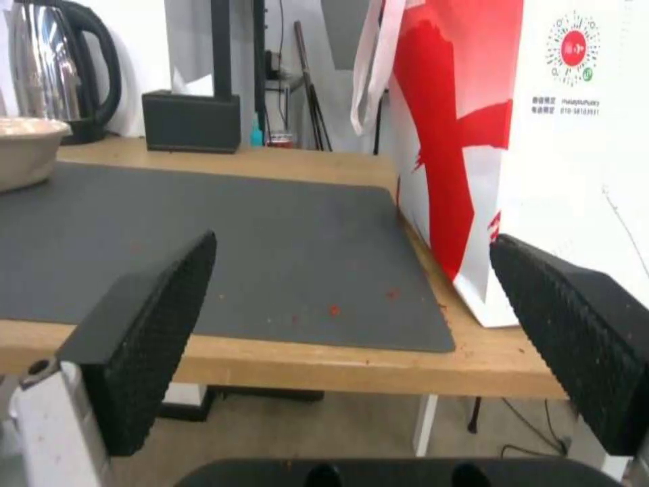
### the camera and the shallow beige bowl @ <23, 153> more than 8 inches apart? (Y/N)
Y.

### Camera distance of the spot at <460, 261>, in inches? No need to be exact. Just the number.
13

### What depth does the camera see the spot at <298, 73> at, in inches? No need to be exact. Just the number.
108

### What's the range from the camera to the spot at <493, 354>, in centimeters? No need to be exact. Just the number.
29

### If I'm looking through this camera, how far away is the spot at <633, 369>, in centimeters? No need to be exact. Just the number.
7

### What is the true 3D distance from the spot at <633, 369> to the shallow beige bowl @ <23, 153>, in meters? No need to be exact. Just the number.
0.67

